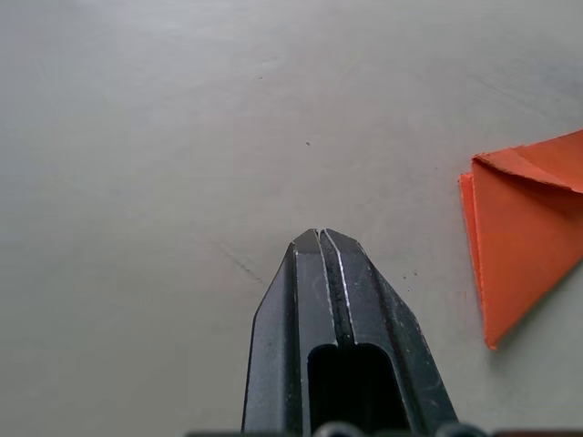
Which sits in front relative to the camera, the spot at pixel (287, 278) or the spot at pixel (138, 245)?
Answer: the spot at pixel (287, 278)
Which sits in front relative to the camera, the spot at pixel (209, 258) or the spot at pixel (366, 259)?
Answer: the spot at pixel (366, 259)
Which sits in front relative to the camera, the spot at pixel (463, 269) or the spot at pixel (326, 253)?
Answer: the spot at pixel (326, 253)
